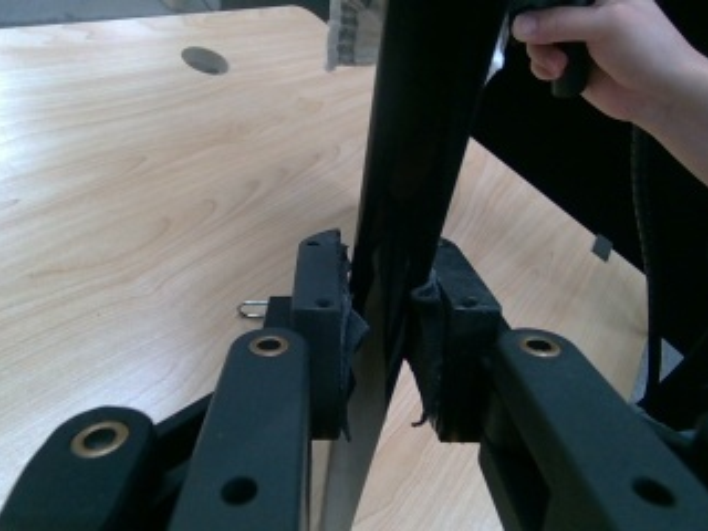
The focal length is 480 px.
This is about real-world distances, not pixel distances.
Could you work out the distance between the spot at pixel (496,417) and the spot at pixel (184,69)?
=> 18.9 in.
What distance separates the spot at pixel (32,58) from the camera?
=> 15.2 in.
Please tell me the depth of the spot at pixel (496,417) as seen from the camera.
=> 3.1 in.
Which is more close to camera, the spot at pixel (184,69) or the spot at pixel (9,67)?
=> The spot at pixel (9,67).
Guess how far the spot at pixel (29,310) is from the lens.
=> 10.1 in.
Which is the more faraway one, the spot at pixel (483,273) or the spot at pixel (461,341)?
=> The spot at pixel (483,273).
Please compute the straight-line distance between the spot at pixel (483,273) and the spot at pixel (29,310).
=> 14.1 in.
